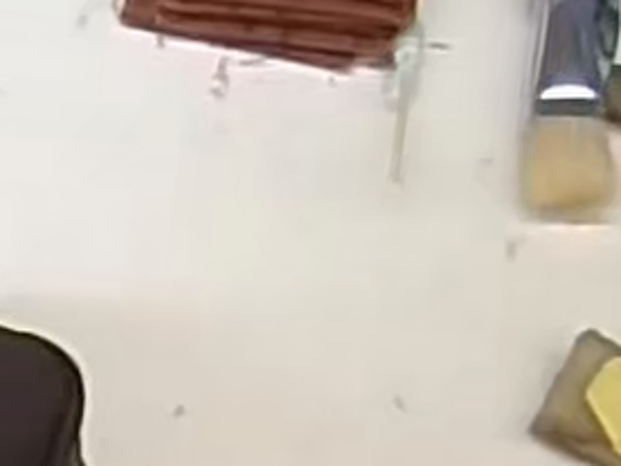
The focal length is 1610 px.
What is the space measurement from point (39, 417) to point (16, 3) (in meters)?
0.201

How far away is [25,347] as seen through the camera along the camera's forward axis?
31.4 centimetres

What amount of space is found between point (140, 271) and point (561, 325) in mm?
106

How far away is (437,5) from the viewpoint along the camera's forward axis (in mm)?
481

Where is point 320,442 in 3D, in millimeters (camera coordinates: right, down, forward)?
(2, 50, 384)

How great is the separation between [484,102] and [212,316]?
10.3 cm

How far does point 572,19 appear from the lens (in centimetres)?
45.9

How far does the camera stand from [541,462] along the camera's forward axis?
0.382 metres

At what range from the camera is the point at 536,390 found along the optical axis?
1.290 feet

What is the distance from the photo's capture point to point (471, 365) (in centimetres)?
39.9

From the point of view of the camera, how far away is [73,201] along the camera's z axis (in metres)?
0.424

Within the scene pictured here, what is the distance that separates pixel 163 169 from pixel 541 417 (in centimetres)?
12.1

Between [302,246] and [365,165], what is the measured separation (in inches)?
1.26

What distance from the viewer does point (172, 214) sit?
0.425m

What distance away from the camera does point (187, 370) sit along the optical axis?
15.59 inches

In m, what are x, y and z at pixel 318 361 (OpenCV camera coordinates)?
(0.002, 0.032, 0.400)

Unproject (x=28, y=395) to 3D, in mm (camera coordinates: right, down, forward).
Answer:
(-54, 31, 304)
